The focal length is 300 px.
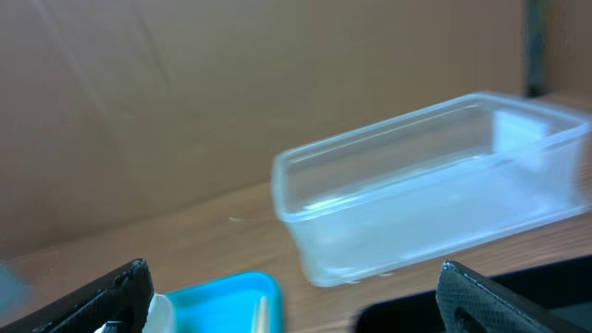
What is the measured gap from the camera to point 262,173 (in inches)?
25.51

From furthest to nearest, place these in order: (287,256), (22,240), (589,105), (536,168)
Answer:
(22,240) → (589,105) → (287,256) → (536,168)

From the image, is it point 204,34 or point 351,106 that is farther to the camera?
point 351,106

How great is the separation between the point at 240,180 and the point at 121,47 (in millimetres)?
330

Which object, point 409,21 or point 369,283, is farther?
point 409,21

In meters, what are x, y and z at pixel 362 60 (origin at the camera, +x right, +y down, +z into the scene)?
(0.129, -0.197, 0.563)

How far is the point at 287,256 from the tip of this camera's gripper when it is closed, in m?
0.32

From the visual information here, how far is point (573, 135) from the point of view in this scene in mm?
275

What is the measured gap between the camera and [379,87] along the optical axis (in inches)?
23.11

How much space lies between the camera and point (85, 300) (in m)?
0.07

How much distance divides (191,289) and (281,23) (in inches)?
17.54

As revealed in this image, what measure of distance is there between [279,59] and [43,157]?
515mm

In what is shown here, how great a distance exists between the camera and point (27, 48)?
20.16 inches

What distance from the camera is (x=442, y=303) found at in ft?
0.30

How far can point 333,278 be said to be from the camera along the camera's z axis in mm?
342

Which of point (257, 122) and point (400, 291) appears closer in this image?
point (400, 291)

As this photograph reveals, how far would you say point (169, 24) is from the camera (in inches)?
20.14

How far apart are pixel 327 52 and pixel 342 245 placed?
0.38 meters

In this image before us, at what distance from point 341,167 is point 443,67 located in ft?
1.03

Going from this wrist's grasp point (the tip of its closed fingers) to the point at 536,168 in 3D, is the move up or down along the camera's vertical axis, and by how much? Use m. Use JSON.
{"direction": "up", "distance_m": 0.031}

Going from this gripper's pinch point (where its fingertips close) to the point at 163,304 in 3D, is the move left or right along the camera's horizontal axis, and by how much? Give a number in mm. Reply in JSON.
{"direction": "left", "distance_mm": 148}

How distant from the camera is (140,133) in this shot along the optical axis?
0.59 metres

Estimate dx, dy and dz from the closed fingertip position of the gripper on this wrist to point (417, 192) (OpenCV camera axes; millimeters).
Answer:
(122, -8, 199)

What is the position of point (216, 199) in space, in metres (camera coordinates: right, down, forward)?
(-0.163, 0.073, 0.641)

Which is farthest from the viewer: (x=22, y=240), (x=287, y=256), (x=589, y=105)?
(x=22, y=240)

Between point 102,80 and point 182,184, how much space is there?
0.813 ft

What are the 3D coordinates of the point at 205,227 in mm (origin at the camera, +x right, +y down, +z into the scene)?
(-160, 113, 549)
